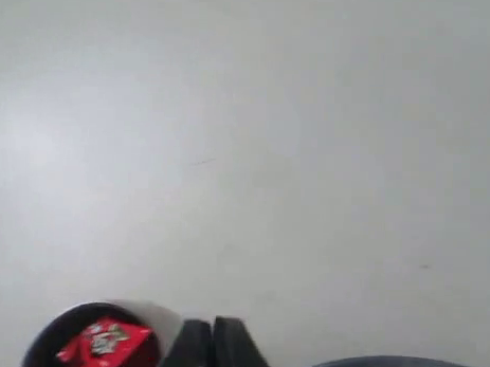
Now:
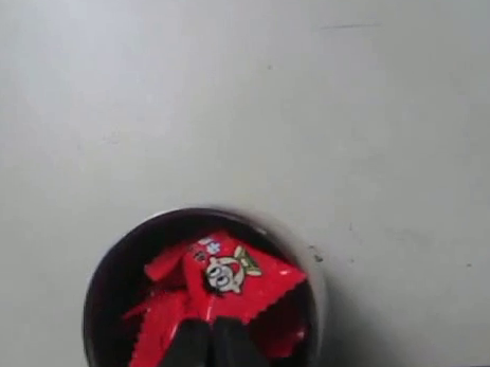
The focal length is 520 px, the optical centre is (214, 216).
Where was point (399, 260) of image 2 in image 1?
[263, 312]
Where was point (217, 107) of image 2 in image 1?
[118, 233]
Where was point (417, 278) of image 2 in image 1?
[278, 322]
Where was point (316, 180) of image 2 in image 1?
[196, 268]
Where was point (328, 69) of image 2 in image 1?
[188, 191]
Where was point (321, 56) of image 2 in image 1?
[181, 184]
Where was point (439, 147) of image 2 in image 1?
[271, 227]
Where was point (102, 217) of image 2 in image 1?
hidden
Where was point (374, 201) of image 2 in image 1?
[237, 274]
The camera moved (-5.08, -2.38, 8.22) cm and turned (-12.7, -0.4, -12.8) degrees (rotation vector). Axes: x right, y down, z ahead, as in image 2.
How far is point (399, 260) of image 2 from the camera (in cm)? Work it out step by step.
Match in image 1: (263, 312)
Lens distortion: small
Without the rotation = (263, 312) rotated by (12.7, 0.4, 12.8) degrees = (256, 205)
Disparity in x = 256 - 399 = -143 px
Pixels from centre = 256 - 214 = 42 px
Depth = (focal length * move right - pixels from centre * move ahead) / disparity = (520 * (-5.08) - 42 * 8.22) / (-143) = (-2641.6 - 345.24) / (-143) = -2986.84 / (-143) = 20.9 cm
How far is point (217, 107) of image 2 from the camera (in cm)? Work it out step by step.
Match in image 1: (118, 233)
Lens distortion: small
Without the rotation = (118, 233) rotated by (12.7, 0.4, 12.8) degrees = (131, 96)
Disparity in x = 131 - 217 = -86 px
Pixels from centre = 131 - 214 = -83 px
Depth = (focal length * move right - pixels from centre * move ahead) / disparity = (520 * (-5.08) - (-83) * 8.22) / (-86) = (-2641.6 - (-682.26)) / (-86) = -1959.34 / (-86) = 22.8 cm
